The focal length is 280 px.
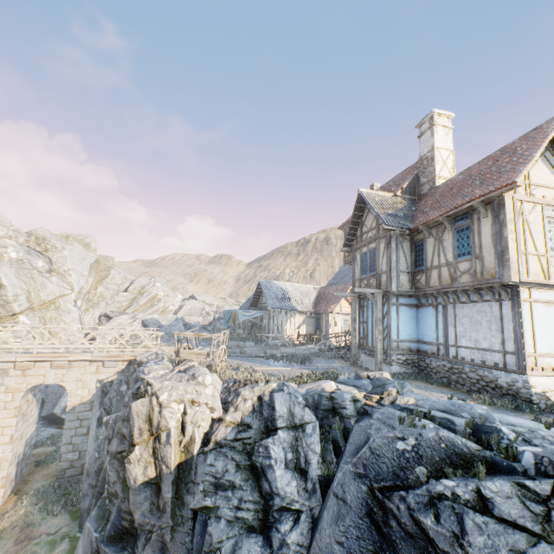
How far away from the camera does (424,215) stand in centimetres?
1345

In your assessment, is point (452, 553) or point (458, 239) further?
point (458, 239)

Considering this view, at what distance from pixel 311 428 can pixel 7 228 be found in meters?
38.6

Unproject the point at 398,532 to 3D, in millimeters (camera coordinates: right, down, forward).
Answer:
(2284, 4805, 5203)

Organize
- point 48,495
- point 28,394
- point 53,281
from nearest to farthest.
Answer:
point 48,495 < point 28,394 < point 53,281

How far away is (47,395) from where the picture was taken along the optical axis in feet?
79.2

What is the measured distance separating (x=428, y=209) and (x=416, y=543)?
12.9 metres

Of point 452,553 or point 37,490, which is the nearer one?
point 452,553

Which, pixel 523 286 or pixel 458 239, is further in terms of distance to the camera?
pixel 458 239

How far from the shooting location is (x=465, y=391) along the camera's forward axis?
10.7 meters

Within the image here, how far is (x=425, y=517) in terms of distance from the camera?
4.95 m

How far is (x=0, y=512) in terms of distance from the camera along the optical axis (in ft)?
39.8

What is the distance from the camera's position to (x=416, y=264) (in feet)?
44.0

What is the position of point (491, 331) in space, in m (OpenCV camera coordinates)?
(7.83, 2.01, 10.12)

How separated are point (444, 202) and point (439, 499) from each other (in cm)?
1140

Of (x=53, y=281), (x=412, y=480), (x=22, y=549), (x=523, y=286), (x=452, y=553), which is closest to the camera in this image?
(x=452, y=553)

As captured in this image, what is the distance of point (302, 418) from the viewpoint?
785 centimetres

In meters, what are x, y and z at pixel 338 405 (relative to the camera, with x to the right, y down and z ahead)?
(1.80, 3.80, 8.18)

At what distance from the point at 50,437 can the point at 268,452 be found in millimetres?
22127

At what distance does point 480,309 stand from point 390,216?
587 cm

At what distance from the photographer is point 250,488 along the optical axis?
21.7 ft

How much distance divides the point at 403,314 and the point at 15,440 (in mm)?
19669

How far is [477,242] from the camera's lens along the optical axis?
33.8ft
